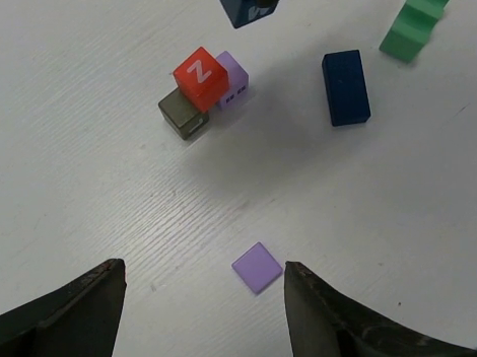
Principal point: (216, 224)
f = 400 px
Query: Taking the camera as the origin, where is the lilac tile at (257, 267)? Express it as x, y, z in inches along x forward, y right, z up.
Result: (12.7, 1.3, -1.3)
